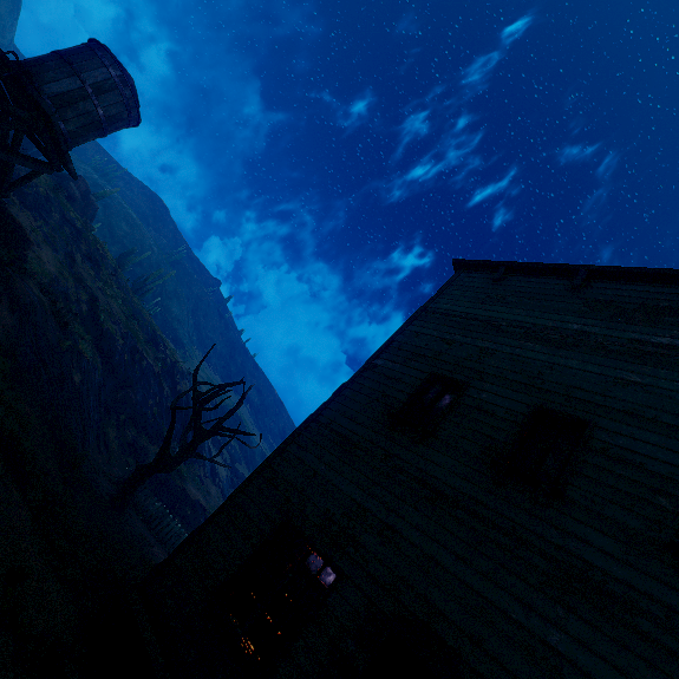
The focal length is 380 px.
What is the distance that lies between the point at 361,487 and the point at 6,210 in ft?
53.7

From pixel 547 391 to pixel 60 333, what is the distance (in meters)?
17.3

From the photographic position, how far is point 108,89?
11.5 metres

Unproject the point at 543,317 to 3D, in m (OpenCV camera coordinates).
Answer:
(4.19, -0.47, 7.90)

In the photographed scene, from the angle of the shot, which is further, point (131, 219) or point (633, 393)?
point (131, 219)

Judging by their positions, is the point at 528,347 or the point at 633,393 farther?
the point at 528,347

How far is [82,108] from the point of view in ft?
36.9

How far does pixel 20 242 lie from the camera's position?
45.3 feet

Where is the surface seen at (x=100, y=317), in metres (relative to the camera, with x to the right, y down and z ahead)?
(-14.10, -1.33, 21.84)

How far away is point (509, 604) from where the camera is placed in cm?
439

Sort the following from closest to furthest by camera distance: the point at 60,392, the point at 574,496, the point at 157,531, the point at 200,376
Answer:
the point at 574,496 < the point at 60,392 < the point at 157,531 < the point at 200,376

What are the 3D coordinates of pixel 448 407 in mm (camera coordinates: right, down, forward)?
(1927, 1216, 6841)

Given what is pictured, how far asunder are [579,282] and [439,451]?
16.5 ft

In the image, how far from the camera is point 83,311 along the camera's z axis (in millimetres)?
20485

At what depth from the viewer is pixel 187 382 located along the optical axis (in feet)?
114

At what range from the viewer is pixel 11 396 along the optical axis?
8.57 meters

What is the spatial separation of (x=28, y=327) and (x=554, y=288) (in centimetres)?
1515

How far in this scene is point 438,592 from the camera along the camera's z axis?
4.70m

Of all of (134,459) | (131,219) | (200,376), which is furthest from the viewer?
(131,219)

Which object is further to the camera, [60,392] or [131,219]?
[131,219]

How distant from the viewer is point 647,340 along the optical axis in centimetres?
655

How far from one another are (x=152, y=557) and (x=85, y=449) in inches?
205

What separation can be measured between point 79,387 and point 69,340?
2.11 metres
